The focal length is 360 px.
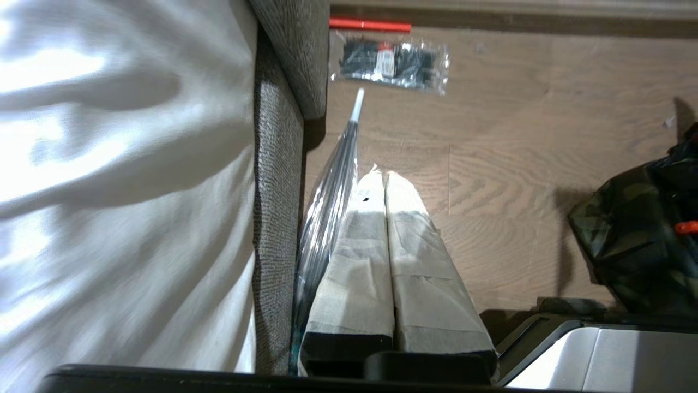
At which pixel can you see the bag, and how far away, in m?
(632,250), 0.545 m

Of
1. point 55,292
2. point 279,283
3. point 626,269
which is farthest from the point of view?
point 626,269

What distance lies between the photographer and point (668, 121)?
2.157 feet

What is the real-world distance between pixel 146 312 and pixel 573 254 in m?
0.690

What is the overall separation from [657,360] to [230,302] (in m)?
0.432

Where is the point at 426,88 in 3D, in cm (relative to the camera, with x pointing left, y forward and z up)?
(-15.6, 67.6, 21.7)

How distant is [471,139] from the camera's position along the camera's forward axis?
663mm

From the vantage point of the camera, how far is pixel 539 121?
66.4 cm

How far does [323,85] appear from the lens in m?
0.491

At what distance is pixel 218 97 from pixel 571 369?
418 mm

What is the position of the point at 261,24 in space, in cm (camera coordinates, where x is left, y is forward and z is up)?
(7.8, 32.6, 16.3)

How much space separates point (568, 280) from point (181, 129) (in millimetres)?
678

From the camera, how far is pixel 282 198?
411 millimetres

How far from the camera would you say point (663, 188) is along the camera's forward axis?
1.742 feet

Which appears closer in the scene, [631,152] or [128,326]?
[128,326]

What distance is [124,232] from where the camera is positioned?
0.148 metres

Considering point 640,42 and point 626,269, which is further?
point 640,42

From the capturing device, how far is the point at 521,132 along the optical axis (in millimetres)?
663
